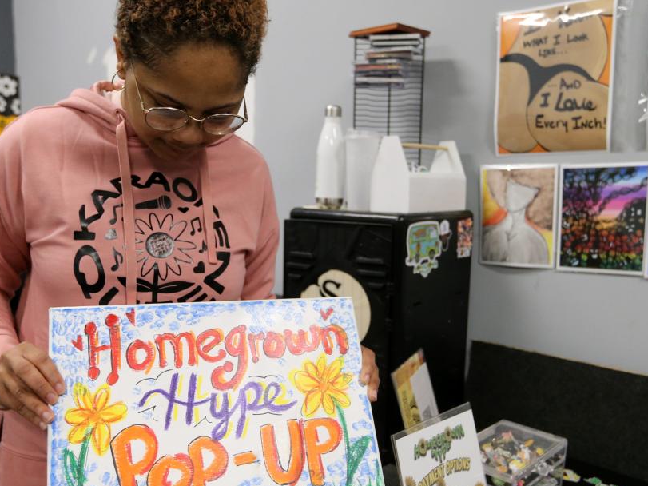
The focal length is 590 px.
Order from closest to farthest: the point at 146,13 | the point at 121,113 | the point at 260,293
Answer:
the point at 146,13 → the point at 121,113 → the point at 260,293

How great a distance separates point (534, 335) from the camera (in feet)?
4.98

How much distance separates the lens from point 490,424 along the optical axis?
1.56m

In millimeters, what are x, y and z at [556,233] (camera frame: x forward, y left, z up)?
(1453, -581, 24)

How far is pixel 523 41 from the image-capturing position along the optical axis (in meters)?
1.46

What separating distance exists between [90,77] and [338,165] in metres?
1.77

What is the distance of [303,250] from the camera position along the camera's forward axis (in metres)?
1.43

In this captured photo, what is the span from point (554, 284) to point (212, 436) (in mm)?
1022

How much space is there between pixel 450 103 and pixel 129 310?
3.67 feet

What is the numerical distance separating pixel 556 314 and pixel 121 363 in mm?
1102

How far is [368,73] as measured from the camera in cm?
160

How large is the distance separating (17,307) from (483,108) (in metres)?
1.19

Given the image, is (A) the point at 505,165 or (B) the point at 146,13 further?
(A) the point at 505,165

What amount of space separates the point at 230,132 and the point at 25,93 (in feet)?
9.24

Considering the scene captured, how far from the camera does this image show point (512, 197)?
1.52 meters

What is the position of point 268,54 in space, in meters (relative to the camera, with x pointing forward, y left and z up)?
(2.06, 0.19, 0.65)

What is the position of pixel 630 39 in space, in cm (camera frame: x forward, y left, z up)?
(133, -70, 46)

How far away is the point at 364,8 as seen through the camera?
5.85ft

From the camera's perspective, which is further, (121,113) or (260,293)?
(260,293)

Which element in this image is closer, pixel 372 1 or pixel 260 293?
pixel 260 293

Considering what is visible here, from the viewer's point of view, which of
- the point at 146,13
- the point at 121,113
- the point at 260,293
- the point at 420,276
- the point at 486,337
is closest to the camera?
the point at 146,13

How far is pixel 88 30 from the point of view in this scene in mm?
2773

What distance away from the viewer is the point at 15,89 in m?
3.18
